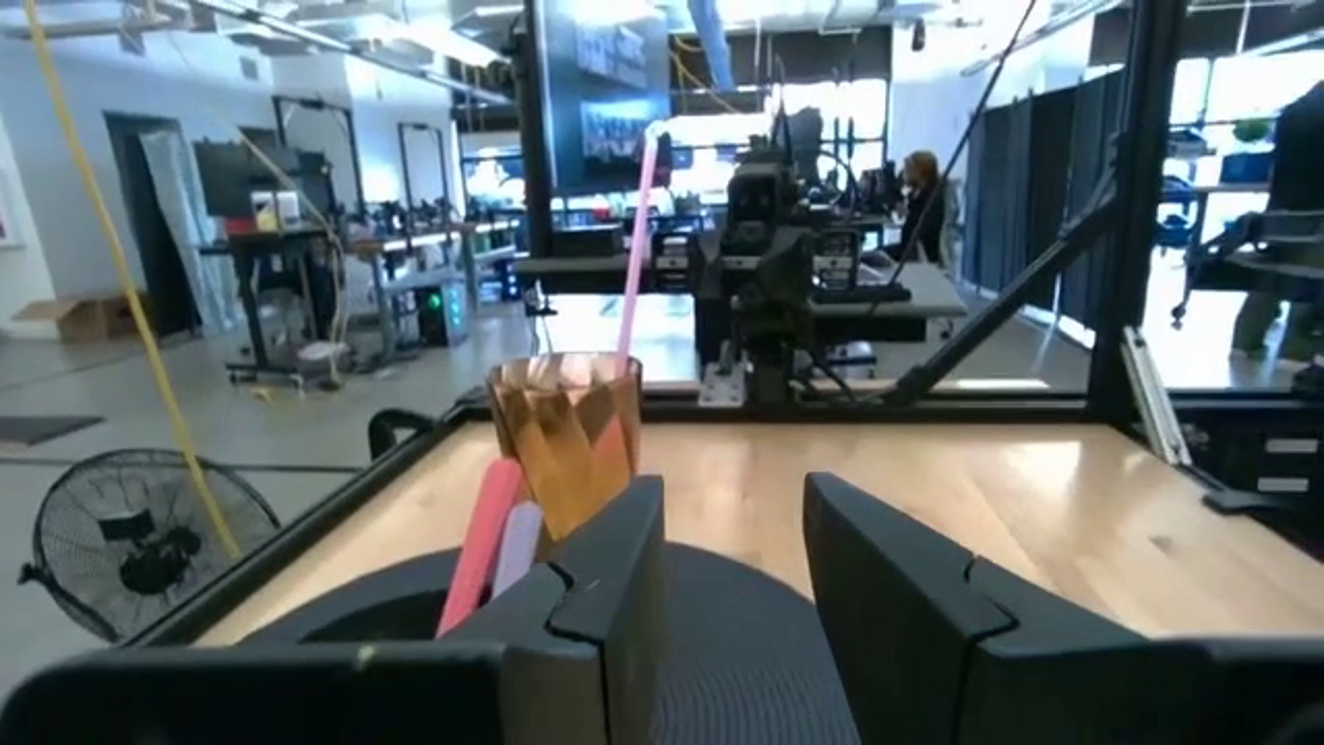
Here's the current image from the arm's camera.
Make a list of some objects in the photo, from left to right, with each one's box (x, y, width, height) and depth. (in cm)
cardboard box: [14, 292, 123, 52], 506.1 cm
black fan: [19, 449, 260, 193], 149.6 cm
large monitor: [192, 141, 139, 76], 395.8 cm
black standing desk: [199, 230, 130, 149], 399.1 cm
black round mat: [244, 544, 615, 201], 37.2 cm
pink marker: [437, 457, 86, 180], 34.3 cm
copper faceted cup: [486, 352, 155, 188], 35.9 cm
large monitor: [532, 0, 138, 195], 136.3 cm
black folding screen: [960, 72, 161, 255], 474.4 cm

